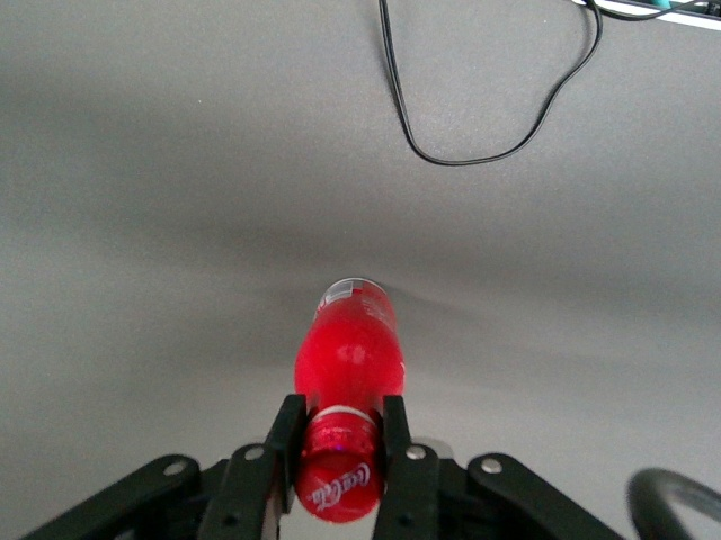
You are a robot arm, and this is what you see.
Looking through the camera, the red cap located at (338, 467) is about 0.119 metres away.
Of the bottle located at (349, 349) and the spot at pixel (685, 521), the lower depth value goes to the bottle located at (349, 349).
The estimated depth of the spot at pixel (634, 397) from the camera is 0.326 metres.
